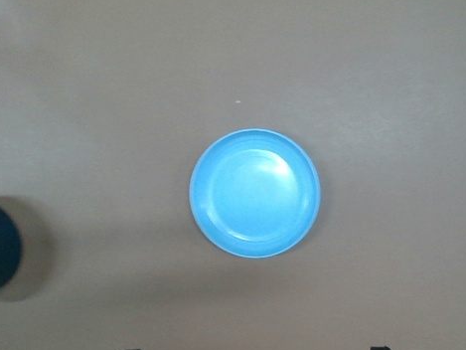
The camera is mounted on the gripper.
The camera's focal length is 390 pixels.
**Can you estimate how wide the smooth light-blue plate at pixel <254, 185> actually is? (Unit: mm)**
That'd be about 198 mm.

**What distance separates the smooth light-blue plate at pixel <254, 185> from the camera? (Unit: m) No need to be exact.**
Its depth is about 0.60 m.

